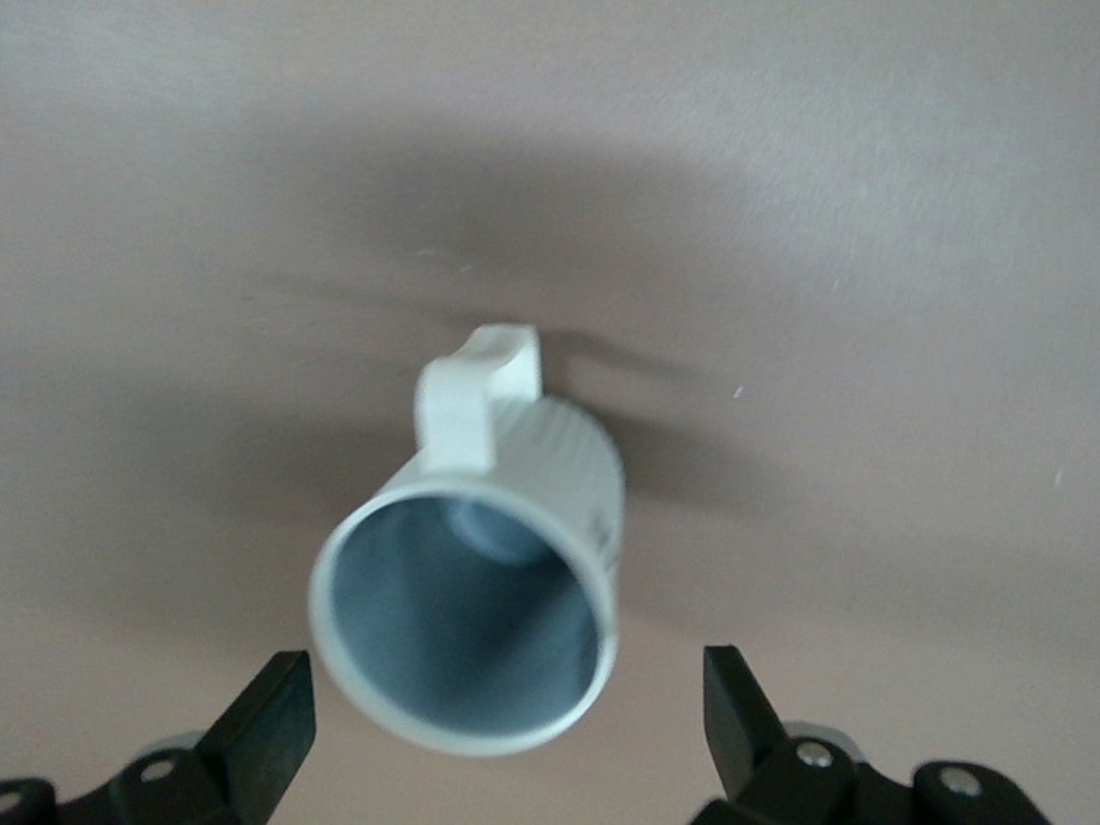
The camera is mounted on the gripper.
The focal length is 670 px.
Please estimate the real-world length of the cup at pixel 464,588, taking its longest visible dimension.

The estimated length of the cup at pixel 464,588 is 12.2 cm.

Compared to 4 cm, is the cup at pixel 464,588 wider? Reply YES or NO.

YES

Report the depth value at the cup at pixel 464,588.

The estimated depth of the cup at pixel 464,588 from the camera is 24.7 cm.

